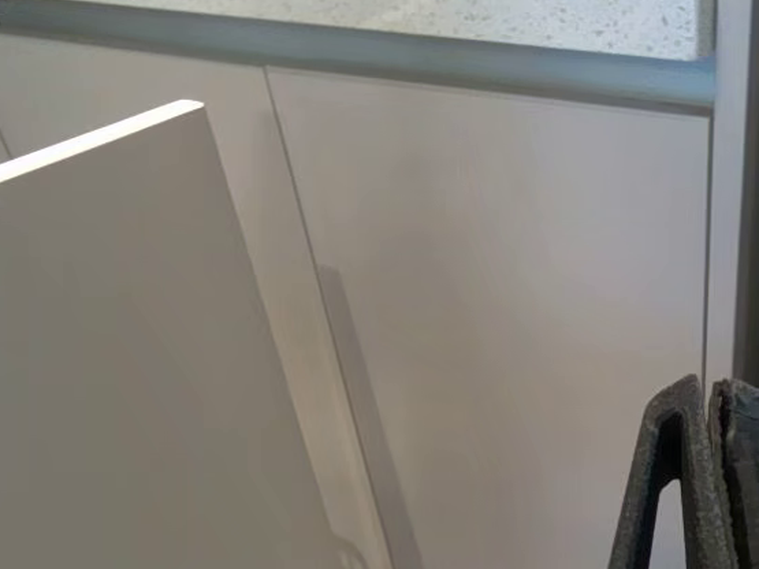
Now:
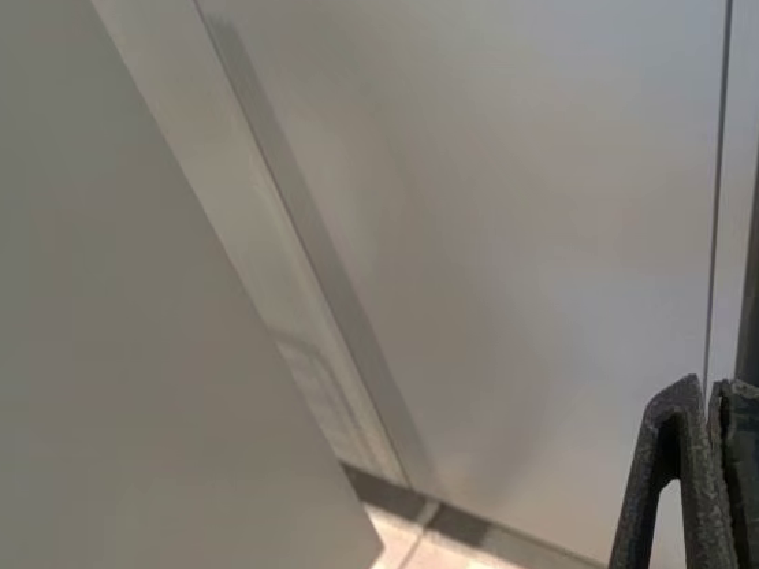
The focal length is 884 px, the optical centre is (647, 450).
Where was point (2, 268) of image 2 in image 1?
[152, 441]
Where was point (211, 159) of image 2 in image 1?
[302, 385]
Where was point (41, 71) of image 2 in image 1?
[211, 303]
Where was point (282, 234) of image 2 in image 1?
[350, 447]
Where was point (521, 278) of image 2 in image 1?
[547, 476]
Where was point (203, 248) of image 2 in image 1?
[293, 446]
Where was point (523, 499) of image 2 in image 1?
out of view
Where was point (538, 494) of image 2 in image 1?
out of view
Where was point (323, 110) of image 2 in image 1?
[402, 343]
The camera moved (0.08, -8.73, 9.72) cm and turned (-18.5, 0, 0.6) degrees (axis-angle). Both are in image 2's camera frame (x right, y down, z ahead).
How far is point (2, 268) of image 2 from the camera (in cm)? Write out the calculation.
Match in image 1: (152, 441)
Lens distortion: too large to triangulate
Depth by eye ~ 41.5 cm
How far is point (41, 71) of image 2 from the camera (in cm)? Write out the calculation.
Match in image 1: (211, 303)
Lens distortion: too large to triangulate
Depth by eye ~ 40.0 cm
